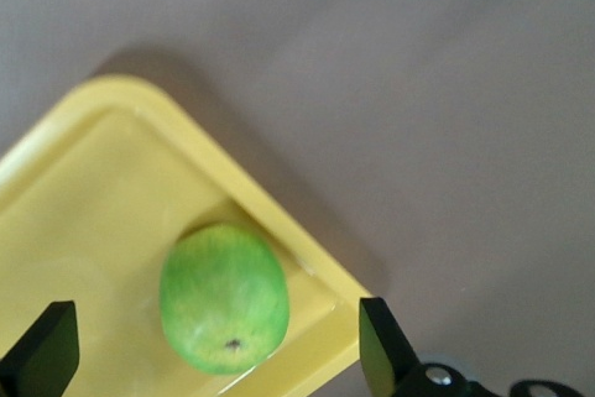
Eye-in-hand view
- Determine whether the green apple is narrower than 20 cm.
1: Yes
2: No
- 1: Yes
